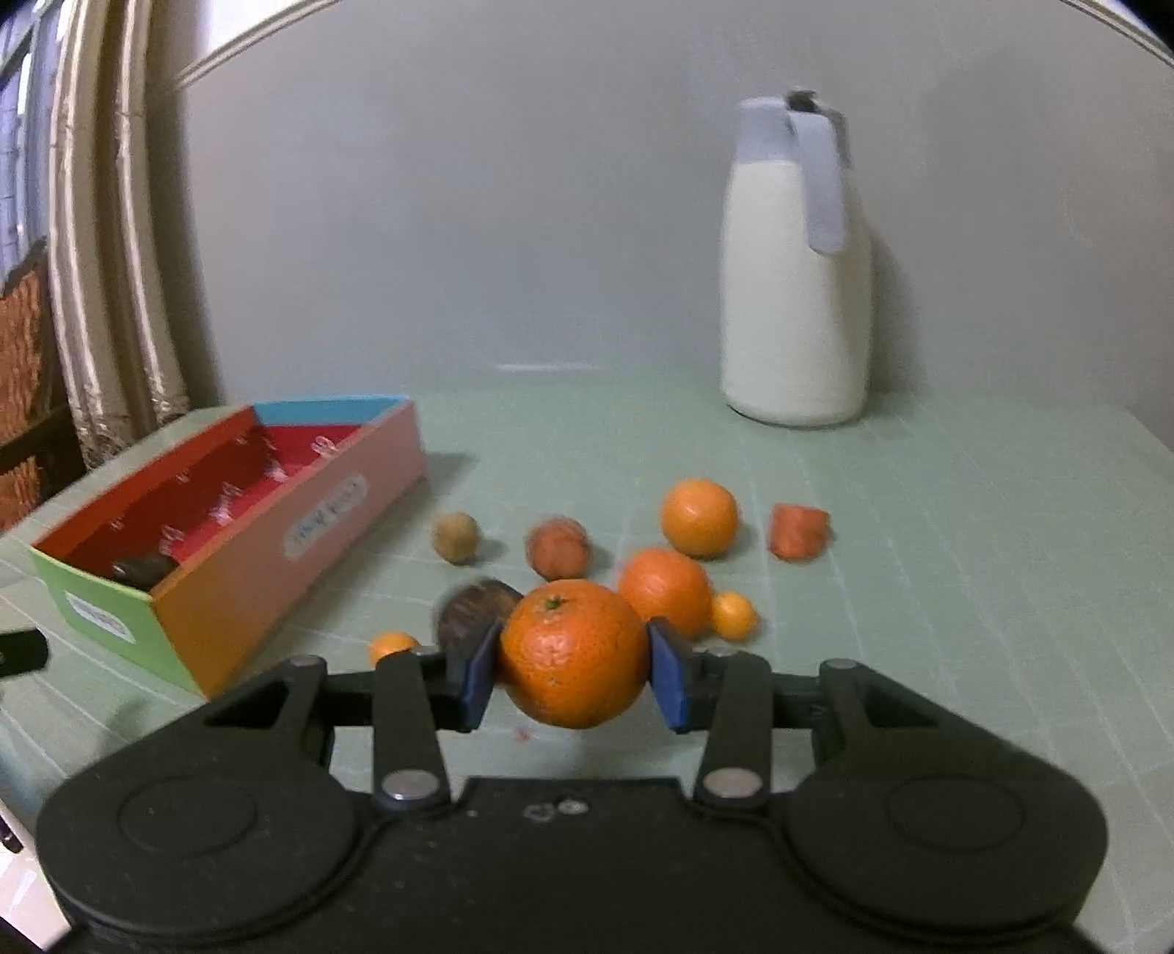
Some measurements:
How wide is the large orange at x=572, y=654 from the gripper's point of view? Tell me briefly.
About 3.4 cm across.

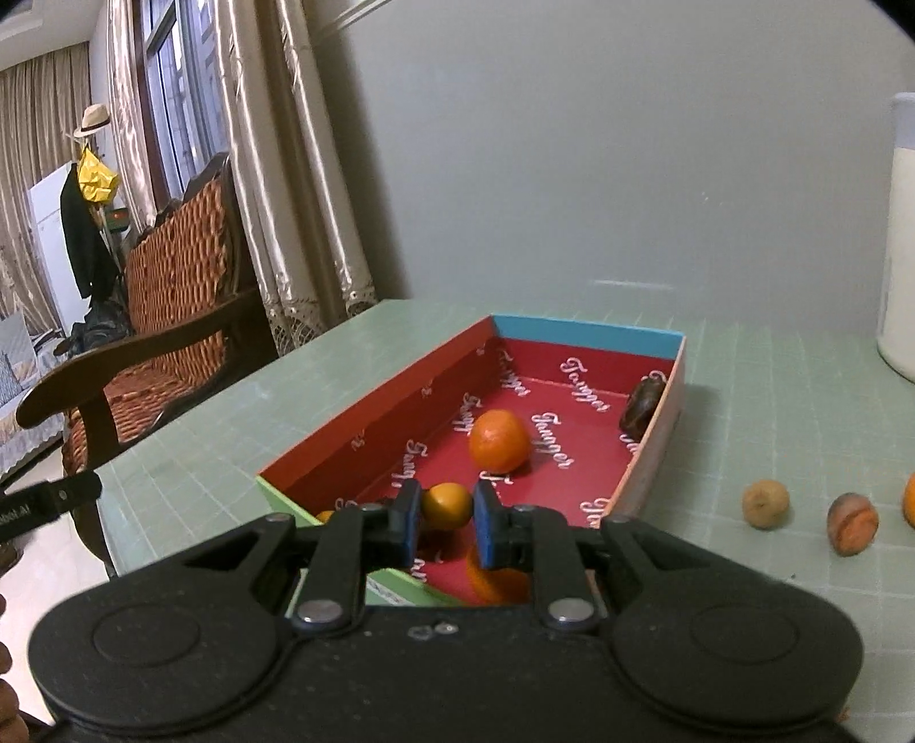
How wide is the small orange fruit at x=500, y=442 from the gripper's point of view? Tell me briefly.
About 3.6 cm across.

